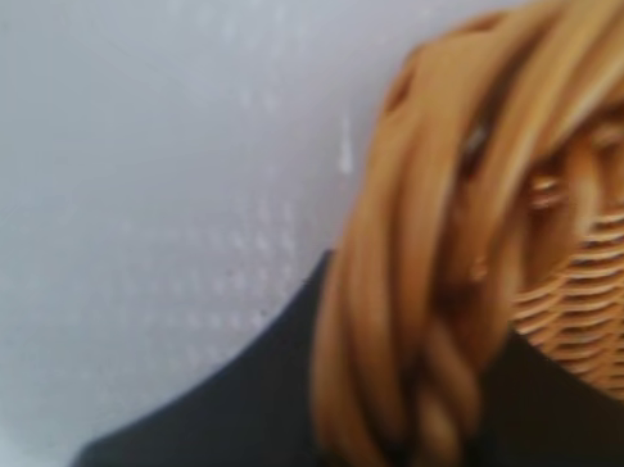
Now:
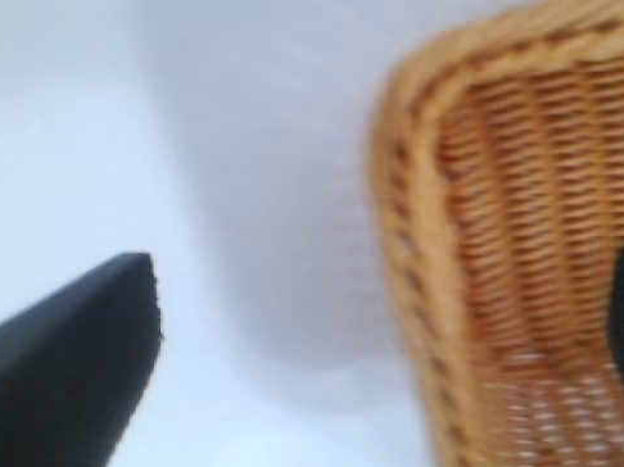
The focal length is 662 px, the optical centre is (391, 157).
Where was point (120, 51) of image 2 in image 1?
out of view
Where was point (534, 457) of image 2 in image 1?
out of view
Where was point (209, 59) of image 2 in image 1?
out of view
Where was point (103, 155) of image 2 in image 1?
out of view
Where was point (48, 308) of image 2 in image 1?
on the gripper
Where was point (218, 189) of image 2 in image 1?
out of view
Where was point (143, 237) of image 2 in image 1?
out of view
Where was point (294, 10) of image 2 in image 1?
out of view
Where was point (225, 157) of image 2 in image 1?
out of view
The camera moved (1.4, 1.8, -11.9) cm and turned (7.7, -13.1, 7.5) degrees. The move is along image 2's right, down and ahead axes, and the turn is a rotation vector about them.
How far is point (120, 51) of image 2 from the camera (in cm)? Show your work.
Same point in image 1: out of view, so can't triangulate
Depth by eye ≈ 23.6 cm
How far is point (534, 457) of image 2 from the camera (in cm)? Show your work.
Same point in image 1: out of view, so can't triangulate
Depth by eye ≈ 26.2 cm
